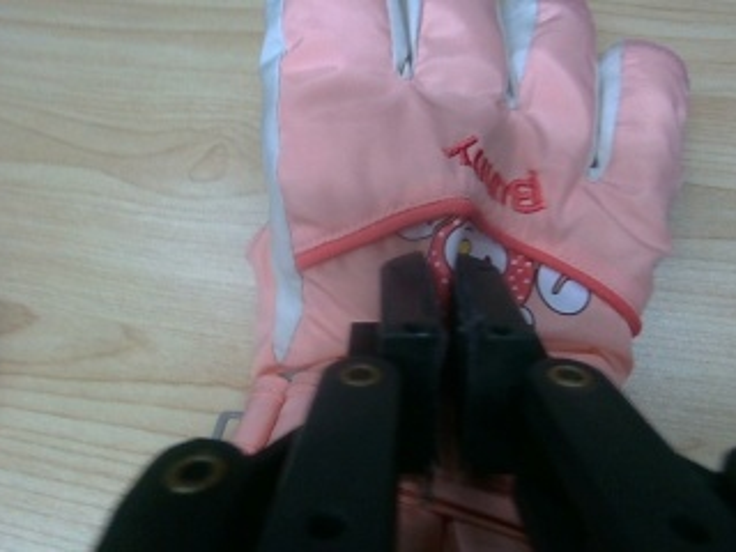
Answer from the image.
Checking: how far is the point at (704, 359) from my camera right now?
12.0 centimeters
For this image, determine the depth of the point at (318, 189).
10.3 centimeters
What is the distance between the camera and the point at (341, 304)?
10.4 centimeters
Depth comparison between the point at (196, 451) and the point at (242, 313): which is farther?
the point at (242, 313)
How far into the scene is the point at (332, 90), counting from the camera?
10.9 centimeters
